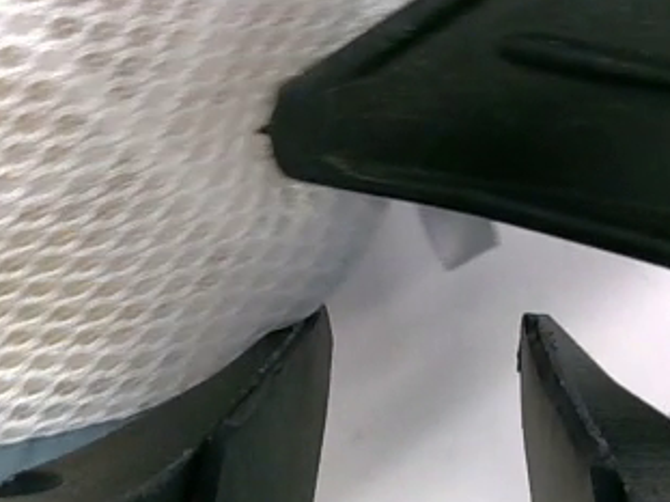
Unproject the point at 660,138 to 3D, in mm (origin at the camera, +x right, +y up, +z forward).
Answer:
(44, 15, 109)

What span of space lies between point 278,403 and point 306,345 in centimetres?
2.1

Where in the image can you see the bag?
(50,31)

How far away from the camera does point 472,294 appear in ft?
0.892

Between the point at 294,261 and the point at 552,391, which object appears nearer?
the point at 552,391

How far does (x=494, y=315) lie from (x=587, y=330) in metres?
0.035

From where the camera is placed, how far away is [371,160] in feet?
0.391

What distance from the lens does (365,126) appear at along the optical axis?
11.8cm

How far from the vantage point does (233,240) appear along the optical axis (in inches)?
5.16

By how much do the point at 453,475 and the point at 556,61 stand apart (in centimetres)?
18.8

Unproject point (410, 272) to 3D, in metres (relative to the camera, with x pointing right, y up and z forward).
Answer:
(0.024, -0.007, 0.267)

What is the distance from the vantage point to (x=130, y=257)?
0.126 meters

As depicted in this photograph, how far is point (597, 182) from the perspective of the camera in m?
0.113

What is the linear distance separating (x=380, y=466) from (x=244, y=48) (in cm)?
17.6

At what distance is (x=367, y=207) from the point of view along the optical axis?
144 millimetres

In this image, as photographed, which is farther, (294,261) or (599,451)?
(294,261)

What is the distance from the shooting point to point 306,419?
0.133m

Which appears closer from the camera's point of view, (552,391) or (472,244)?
(552,391)
